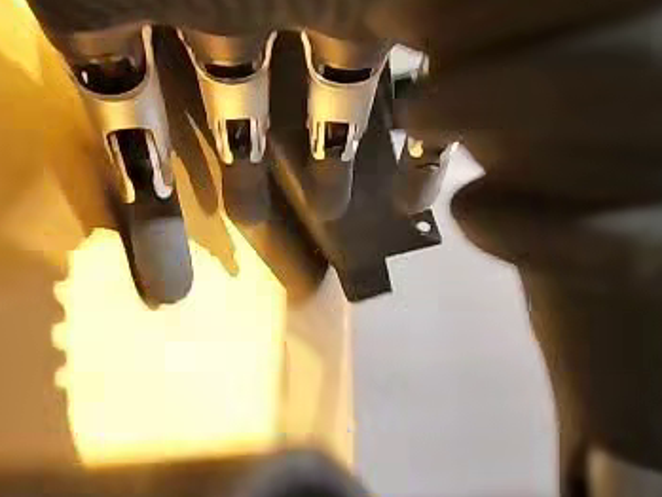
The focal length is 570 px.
Operator: What depth would a depth sensor at the camera report for pixel x=452, y=10?
Robot: 55mm
Operator: What depth would a depth sensor at the camera report for pixel x=268, y=8?
Robot: 77mm
Operator: What depth would a depth sensor at the camera report for pixel x=638, y=25?
Robot: 44mm
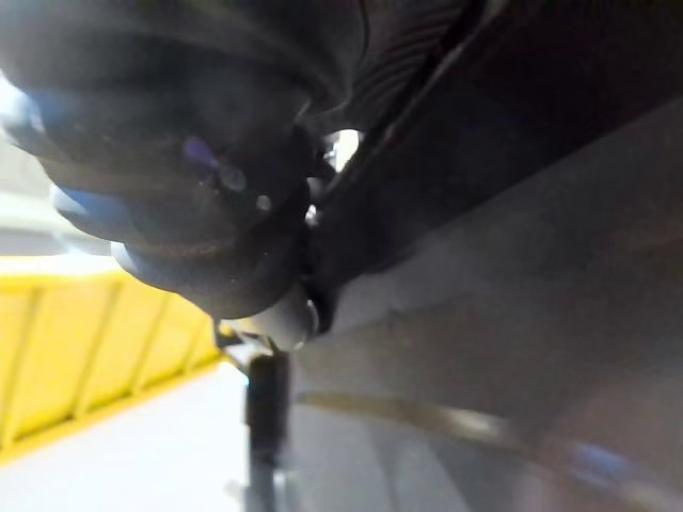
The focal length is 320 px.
Operator: What depth would a depth sensor at the camera report for pixel x=606, y=316?
Robot: 73mm
Operator: What depth would a depth sensor at the camera report for pixel x=625, y=355?
Robot: 71mm
Operator: What depth would a depth sensor at the camera report for pixel x=572, y=153?
Robot: 78mm
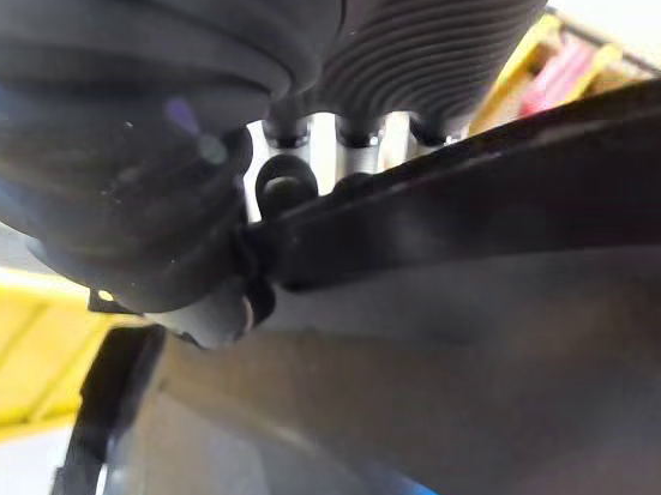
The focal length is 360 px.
Operator: What depth would a depth sensor at the camera report for pixel x=553, y=439?
Robot: 61mm
Operator: What depth would a depth sensor at the camera report for pixel x=335, y=382?
Robot: 80mm
Operator: What depth would a depth sensor at the camera report for pixel x=522, y=438?
Robot: 62mm
